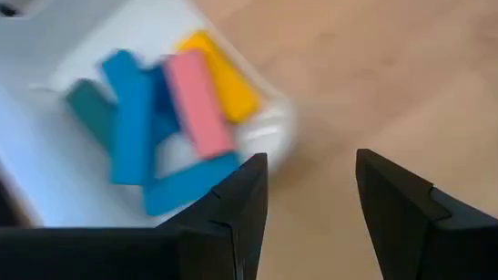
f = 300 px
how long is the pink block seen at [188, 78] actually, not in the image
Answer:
7.6 cm
